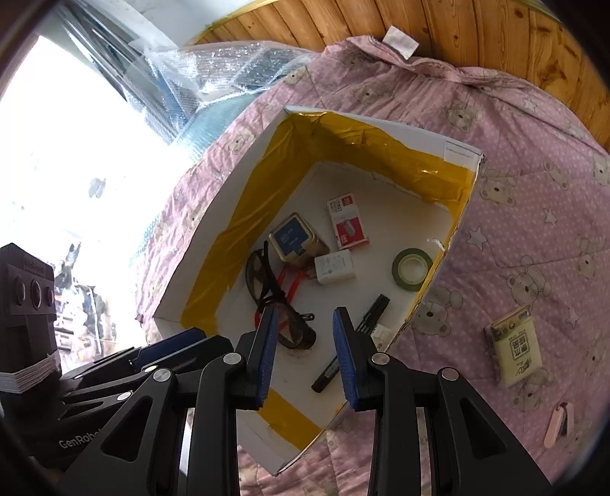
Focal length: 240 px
The depth of point (x=338, y=269) is 10 inches.
Looking through the camera, point (x=309, y=398) is about 10 inches away.
The Euclidean distance from point (x=367, y=180) to point (x=309, y=398) measures 11 inches.
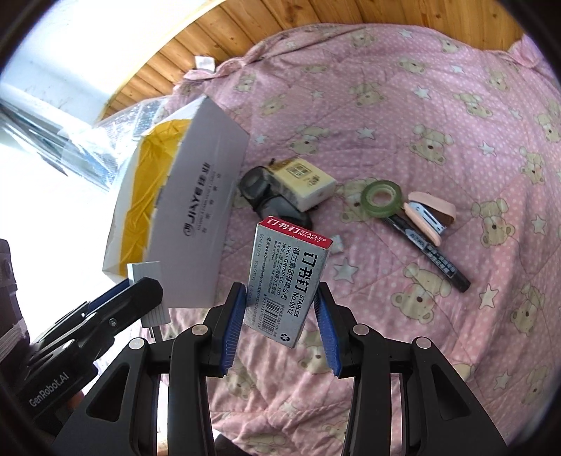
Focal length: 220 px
The depth of point (x=385, y=195) is 9 inches.
Looking through the camera, point (x=411, y=316) is about 7 inches away.
The Euclidean distance from point (x=385, y=195) to point (x=417, y=264) measures 3 inches.
